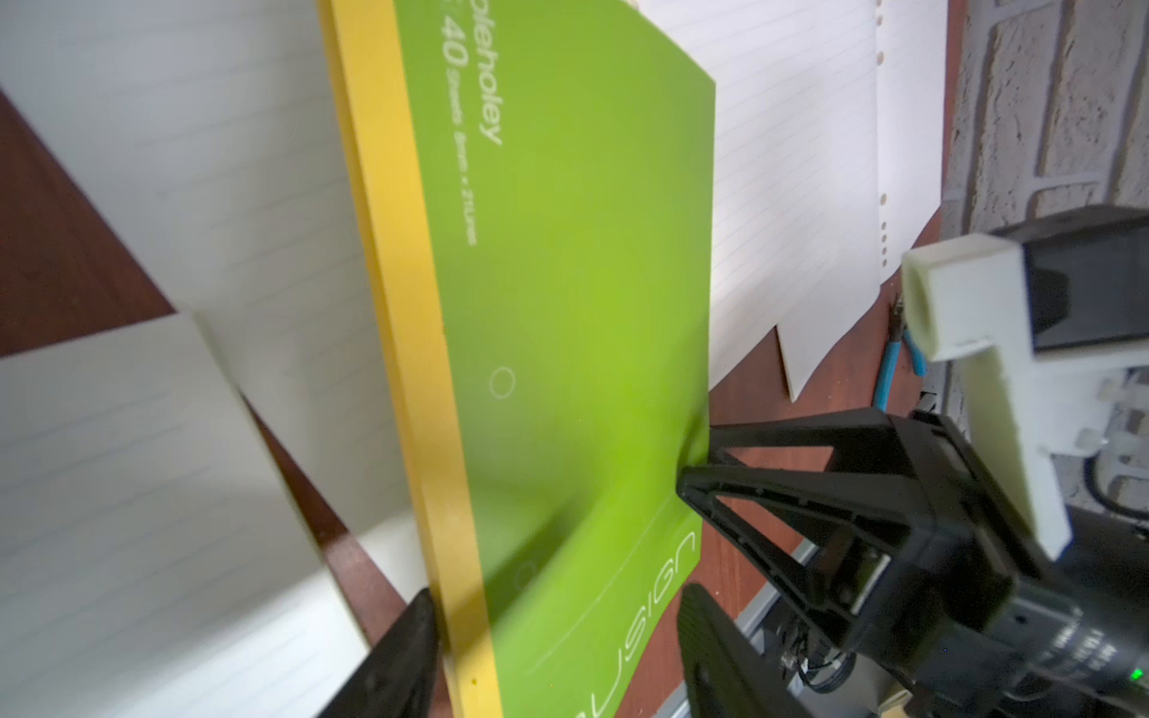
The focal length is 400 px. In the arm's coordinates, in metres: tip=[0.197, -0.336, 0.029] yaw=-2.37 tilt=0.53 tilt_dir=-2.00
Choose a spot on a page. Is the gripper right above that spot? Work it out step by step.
Page: pixel (173, 607)
Where the gripper would land: (547, 559)
Error right in the image ≈ -0.074 m
Error up in the image ≈ 0.013 m (measured parallel to the ground, though from here the point appears below the landing spot)
Image right, in the arm's axes = (cos(yaw), sin(yaw)) = (cos(-2.37), sin(-2.37)) = (-0.717, -0.697)
Image up, in the arm's axes = (-sin(yaw), cos(yaw)) = (0.697, -0.717)
Move = error right * image right + error up * image up = -0.074 * (-0.717, -0.697) + 0.013 * (0.697, -0.717) = (0.062, 0.042) m
Target = tip + move = (0.197, -0.336) + (0.062, 0.042) = (0.259, -0.294) m
Length of the move = sqrt(0.062^2 + 0.042^2) = 0.075 m
Lined up (within 0.02 m)? 0.075 >= 0.02, so no
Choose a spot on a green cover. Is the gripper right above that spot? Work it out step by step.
Green cover: pixel (564, 106)
Where the gripper would land: (547, 559)
Error right in the image ≈ 0.009 m
Error up in the image ≈ 0.101 m
Image right, in the arm's axes = (cos(yaw), sin(yaw)) = (cos(-2.37), sin(-2.37)) = (-0.717, -0.697)
Image up, in the arm's axes = (-sin(yaw), cos(yaw)) = (0.697, -0.717)
Move = error right * image right + error up * image up = 0.009 * (-0.717, -0.697) + 0.101 * (0.697, -0.717) = (0.064, -0.079) m
Target = tip + move = (0.197, -0.336) + (0.064, -0.079) = (0.261, -0.415) m
Length of the move = sqrt(0.064^2 + (-0.079)^2) = 0.102 m
Lined up (within 0.02 m)? 0.102 >= 0.02, so no
